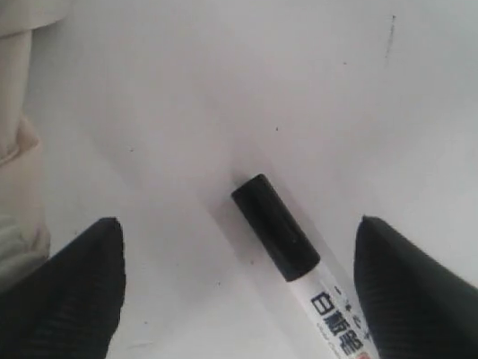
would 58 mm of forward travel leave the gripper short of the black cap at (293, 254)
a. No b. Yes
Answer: a.
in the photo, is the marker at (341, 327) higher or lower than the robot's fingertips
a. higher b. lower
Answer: b.
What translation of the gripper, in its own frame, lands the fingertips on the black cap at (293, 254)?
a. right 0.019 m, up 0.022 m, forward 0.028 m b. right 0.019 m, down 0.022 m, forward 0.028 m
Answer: b.
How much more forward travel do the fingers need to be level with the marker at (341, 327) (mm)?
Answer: 16 mm.
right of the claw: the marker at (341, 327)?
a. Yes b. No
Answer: a.
